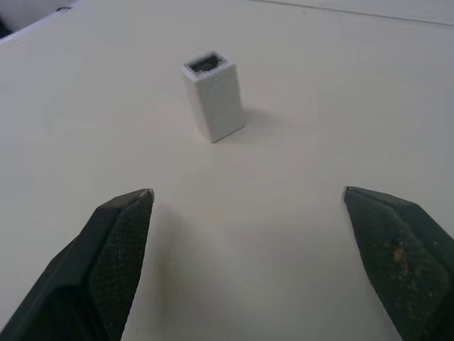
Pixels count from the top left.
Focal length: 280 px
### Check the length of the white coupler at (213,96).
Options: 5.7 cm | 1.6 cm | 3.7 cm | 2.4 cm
3.7 cm

